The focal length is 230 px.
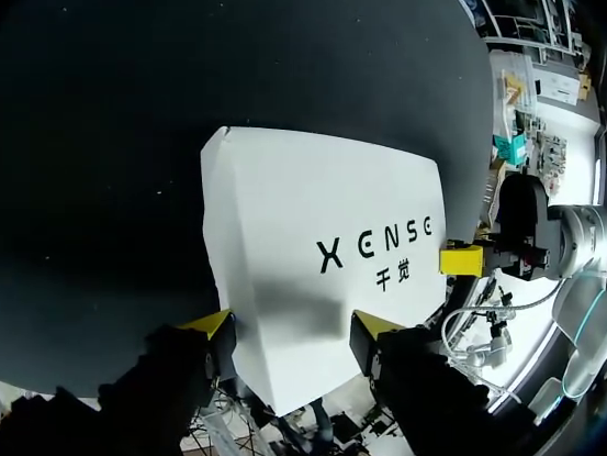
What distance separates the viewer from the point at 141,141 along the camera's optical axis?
0.093 metres

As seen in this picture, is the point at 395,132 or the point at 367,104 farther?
the point at 395,132

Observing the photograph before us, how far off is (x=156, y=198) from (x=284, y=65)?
11.3cm

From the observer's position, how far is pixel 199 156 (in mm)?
115

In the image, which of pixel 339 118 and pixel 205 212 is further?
pixel 339 118

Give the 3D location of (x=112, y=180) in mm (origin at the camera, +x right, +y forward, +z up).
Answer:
(-100, 90, 25)

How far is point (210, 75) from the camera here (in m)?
0.101

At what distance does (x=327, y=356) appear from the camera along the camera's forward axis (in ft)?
0.412

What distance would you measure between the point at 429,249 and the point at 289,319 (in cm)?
16.8

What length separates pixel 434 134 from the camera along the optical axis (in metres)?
0.245

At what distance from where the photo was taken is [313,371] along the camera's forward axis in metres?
0.122

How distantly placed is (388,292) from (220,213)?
0.128 m

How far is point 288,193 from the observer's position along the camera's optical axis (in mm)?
107

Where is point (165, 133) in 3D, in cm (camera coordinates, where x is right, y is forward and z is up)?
(-7.3, 10.0, 5.0)

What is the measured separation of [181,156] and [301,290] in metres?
0.096

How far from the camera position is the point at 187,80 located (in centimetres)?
9.6

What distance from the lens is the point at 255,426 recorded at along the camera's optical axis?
2.461 feet

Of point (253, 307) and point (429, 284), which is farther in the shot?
point (429, 284)

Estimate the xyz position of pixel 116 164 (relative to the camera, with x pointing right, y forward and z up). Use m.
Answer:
(-0.097, 0.089, 0.034)

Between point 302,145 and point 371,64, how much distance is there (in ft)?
0.414

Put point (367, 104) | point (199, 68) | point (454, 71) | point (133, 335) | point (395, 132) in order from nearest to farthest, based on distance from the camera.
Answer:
point (199, 68) < point (133, 335) < point (367, 104) < point (395, 132) < point (454, 71)

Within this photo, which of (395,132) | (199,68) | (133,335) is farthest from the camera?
(395,132)

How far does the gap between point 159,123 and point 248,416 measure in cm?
123.2
